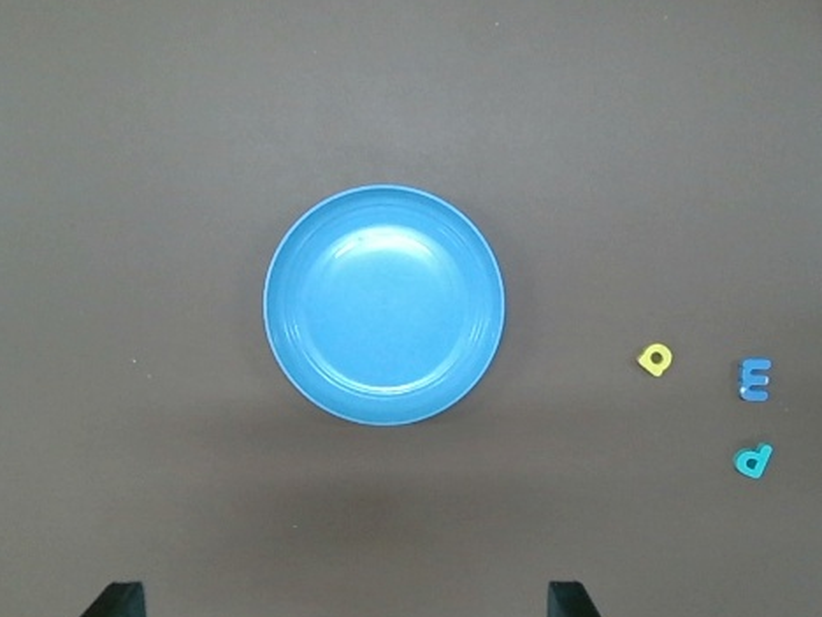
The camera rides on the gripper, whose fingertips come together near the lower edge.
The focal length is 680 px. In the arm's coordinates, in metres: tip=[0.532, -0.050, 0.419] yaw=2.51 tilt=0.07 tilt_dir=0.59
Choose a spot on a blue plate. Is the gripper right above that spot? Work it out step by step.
Blue plate: at (383, 306)
Where the gripper would land: (391, 337)
Error right in the image: about -0.007 m
Error up in the image: about 0.026 m
Image right, in the arm's axes = (cos(yaw), sin(yaw)) = (cos(2.51), sin(2.51)) = (-0.807, 0.590)
Image up, in the arm's axes = (-sin(yaw), cos(yaw)) = (-0.590, -0.807)
Move = error right * image right + error up * image up = -0.007 * (-0.807, 0.590) + 0.026 * (-0.590, -0.807) = (-0.010, -0.025) m
New position = tip + move = (0.532, -0.050) + (-0.010, -0.025) = (0.522, -0.075) m
Distance to move = sqrt((-0.010)^2 + (-0.025)^2) = 0.027 m
Lined up (within 0.02 m)? 0.027 >= 0.02, so no
